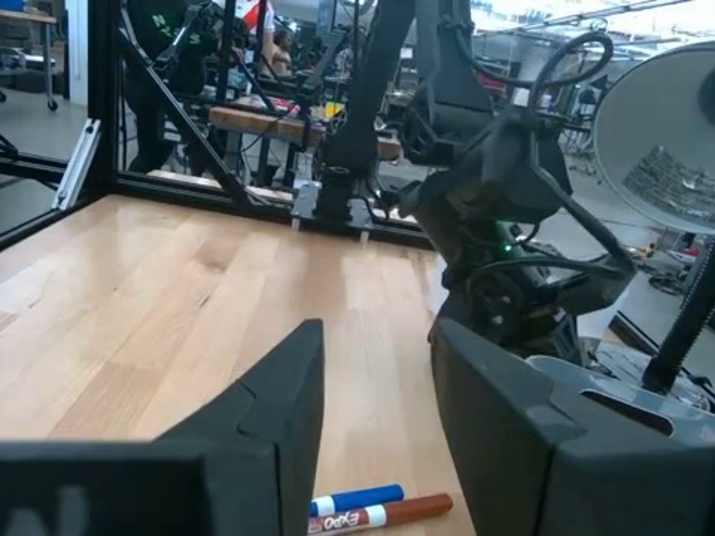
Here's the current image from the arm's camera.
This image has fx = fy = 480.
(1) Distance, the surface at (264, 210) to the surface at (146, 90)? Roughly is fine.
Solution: They're about 251 mm apart.
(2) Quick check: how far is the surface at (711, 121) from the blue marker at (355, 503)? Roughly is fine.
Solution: It's about 337 mm.
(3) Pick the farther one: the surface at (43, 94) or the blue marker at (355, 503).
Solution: The surface at (43, 94) is the farther one.
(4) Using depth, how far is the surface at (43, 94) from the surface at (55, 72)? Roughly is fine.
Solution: ~202 mm
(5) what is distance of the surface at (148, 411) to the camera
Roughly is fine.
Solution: Close to 321 mm.
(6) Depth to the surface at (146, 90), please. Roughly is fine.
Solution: Close to 698 mm.
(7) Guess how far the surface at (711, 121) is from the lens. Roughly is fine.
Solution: Close to 335 mm.
